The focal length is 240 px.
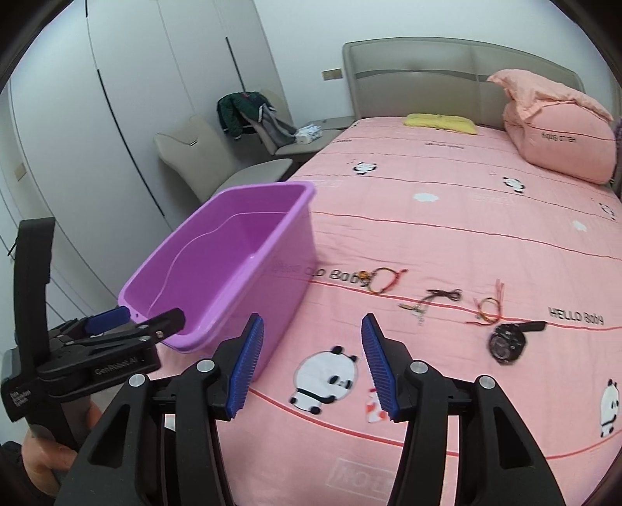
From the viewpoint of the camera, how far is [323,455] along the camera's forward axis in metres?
0.250

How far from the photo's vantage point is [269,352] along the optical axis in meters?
0.377

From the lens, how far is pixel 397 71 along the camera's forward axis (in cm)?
113.8

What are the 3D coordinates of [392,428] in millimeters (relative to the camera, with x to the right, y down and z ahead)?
(109, 221, 256)

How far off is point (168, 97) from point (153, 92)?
109mm

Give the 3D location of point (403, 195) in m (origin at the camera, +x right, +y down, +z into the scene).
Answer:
(0.274, -0.209, 0.662)

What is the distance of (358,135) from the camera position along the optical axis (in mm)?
1187

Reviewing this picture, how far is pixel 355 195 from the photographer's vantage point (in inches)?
28.04

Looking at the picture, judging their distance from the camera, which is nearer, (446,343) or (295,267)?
(446,343)

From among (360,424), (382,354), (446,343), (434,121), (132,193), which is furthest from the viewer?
(434,121)

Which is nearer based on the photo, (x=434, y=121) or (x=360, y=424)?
(x=360, y=424)

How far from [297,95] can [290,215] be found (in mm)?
2045

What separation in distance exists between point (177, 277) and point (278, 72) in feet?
7.104

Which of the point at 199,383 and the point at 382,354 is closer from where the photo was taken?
the point at 199,383

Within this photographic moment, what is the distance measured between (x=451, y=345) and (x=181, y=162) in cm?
127.4

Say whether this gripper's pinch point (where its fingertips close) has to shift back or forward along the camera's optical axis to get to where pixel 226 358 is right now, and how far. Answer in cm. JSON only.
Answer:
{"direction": "back", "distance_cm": 4.1}

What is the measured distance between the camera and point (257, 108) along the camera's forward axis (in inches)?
47.78

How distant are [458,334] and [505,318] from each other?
0.108 m

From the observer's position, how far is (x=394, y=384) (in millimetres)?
75

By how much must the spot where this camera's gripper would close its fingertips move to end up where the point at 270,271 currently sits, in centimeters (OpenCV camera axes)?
(-6.0, -2.8, 20.1)

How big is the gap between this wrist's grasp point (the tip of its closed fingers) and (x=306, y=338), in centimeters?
28.5

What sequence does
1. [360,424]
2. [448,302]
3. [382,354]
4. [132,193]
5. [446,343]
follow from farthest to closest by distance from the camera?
[132,193]
[448,302]
[446,343]
[360,424]
[382,354]

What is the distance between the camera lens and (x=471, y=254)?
445 mm

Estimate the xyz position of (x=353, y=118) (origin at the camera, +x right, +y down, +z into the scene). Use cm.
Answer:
(32.8, -118.2, 164.4)

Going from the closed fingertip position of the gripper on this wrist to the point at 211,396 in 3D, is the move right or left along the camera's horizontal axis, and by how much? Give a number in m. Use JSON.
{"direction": "left", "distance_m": 0.036}

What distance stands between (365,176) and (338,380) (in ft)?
2.270

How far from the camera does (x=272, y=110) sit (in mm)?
1287
